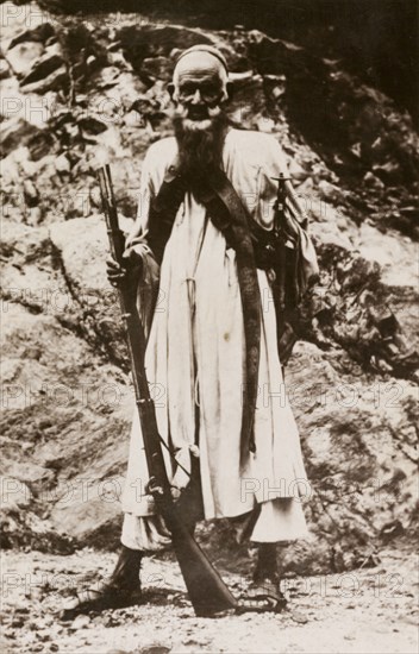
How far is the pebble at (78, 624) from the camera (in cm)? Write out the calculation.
Endpoints: (70, 623), (90, 623)
Physical size ≈ 8.5 cm
Size in the image = 90 − 70 = 20 px
Focal length ≈ 980 px
Distance from the camera = focal length × physical size ÷ size in the image = 980 × 8.5 ÷ 20 = 416.5 cm
